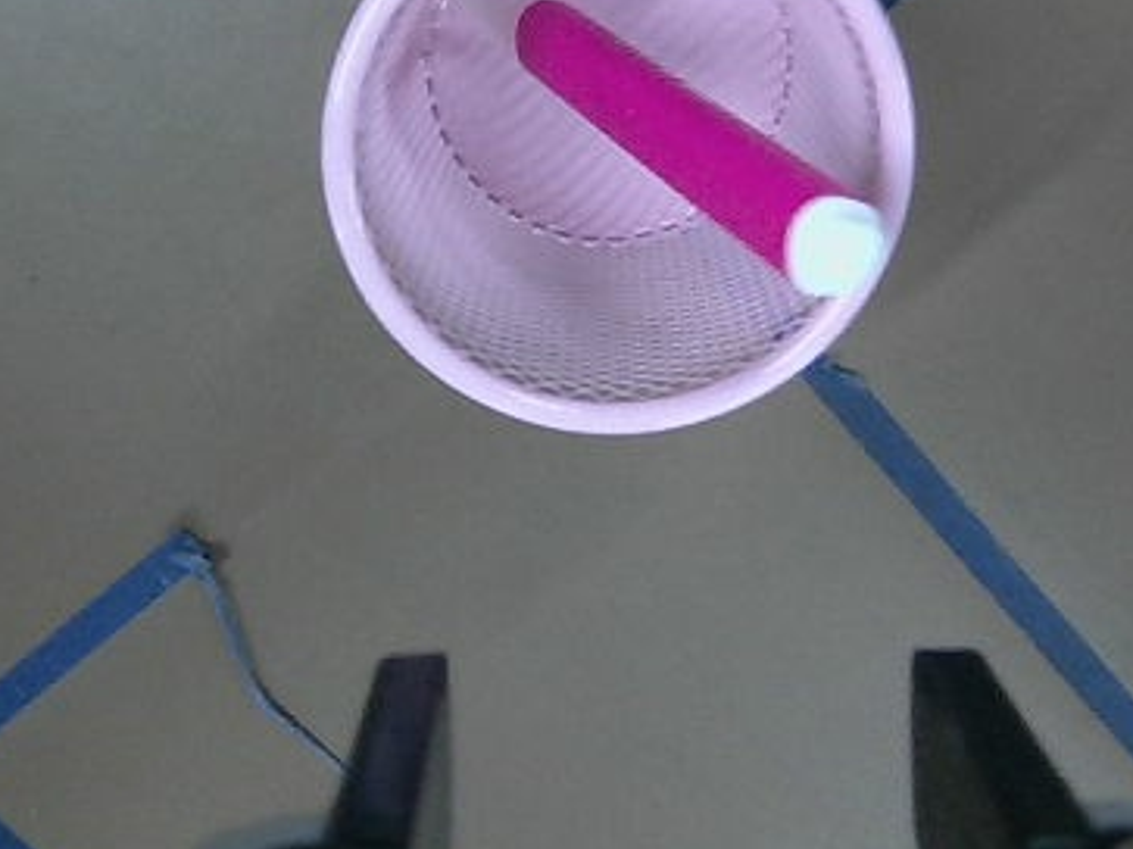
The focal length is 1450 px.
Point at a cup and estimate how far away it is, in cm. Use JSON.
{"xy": [507, 351], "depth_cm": 24.6}
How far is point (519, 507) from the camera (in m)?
0.345
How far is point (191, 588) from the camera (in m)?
0.352
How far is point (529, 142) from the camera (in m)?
0.315
